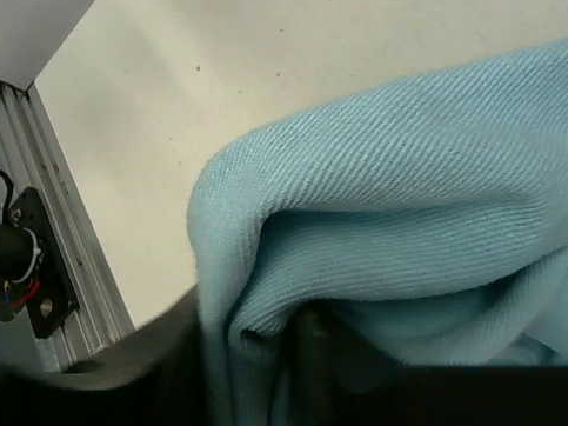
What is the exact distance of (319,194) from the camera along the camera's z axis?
99mm

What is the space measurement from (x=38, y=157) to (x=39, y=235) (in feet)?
0.440

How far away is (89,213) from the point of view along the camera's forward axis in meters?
0.526

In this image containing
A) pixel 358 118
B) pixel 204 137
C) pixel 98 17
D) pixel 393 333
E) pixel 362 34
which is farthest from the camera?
pixel 98 17

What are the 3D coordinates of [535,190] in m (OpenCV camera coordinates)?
(0.060, -0.005, 0.110)

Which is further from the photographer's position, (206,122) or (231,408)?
(206,122)

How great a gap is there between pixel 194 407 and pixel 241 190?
47mm

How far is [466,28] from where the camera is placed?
350 mm

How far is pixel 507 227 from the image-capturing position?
112mm

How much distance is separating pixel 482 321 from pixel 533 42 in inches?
10.38

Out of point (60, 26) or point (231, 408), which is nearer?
point (231, 408)

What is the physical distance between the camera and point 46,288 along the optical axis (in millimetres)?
527

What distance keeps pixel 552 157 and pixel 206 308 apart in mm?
90

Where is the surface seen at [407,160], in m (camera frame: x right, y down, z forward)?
(0.026, -0.011, 0.099)

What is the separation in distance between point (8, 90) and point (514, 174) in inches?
31.13

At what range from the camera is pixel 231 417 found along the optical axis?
111 mm

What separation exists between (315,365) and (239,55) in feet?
1.415

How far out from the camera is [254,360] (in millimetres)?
110

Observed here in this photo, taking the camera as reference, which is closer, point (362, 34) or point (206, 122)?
point (362, 34)

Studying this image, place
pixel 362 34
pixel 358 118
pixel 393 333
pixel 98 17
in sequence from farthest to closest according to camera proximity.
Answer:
pixel 98 17 → pixel 362 34 → pixel 393 333 → pixel 358 118

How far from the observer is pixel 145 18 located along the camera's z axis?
1.853ft

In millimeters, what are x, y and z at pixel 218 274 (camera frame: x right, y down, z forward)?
(-15, 14, 104)

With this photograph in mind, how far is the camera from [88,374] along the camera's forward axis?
0.066 metres
